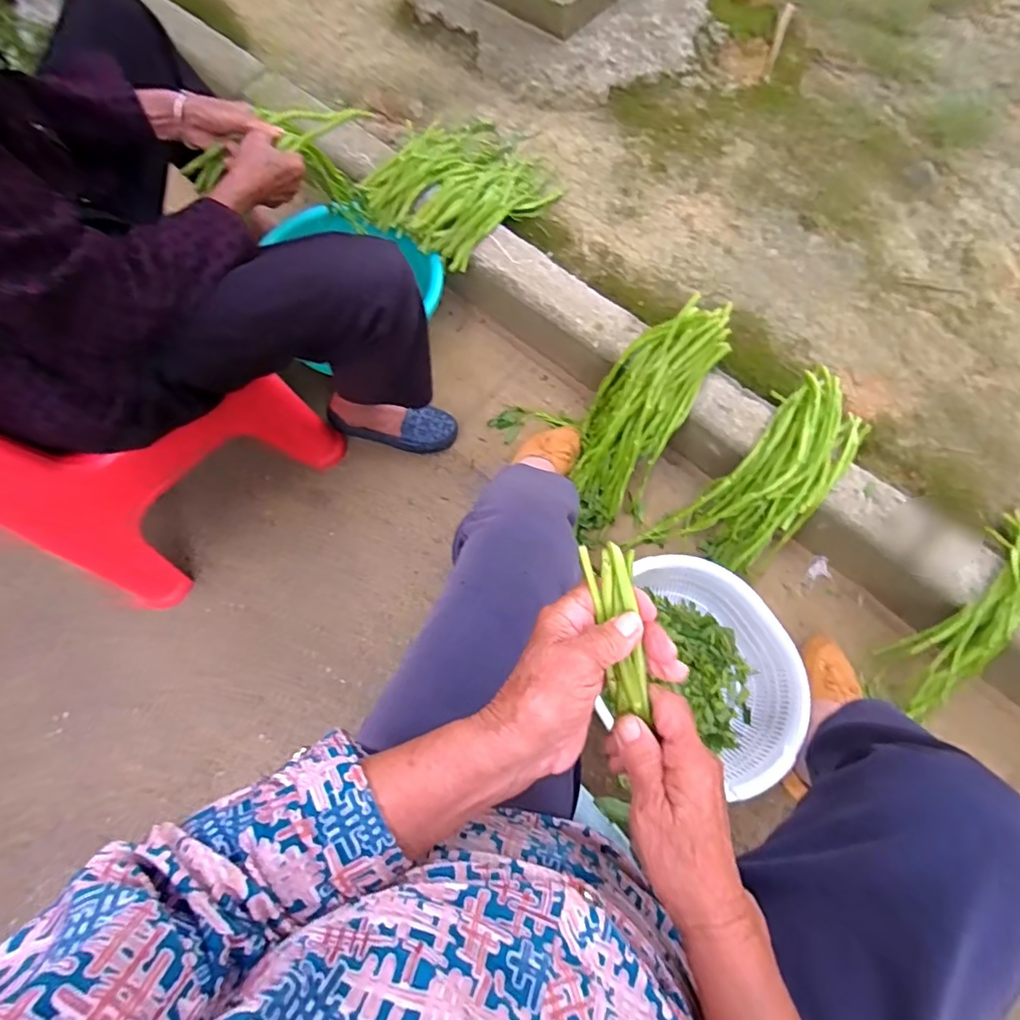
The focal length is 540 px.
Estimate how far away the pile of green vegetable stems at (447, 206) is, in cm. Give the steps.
Endpoints: (384, 229), (496, 129)
Physical span ≈ 28.8 cm
Apparent span = √((496 − 384)² + (229 − 129)²) = 150 px
Distance from the camera = focal length × physical span / apparent span = 540 × 28.8 / 150 = 103.7 cm
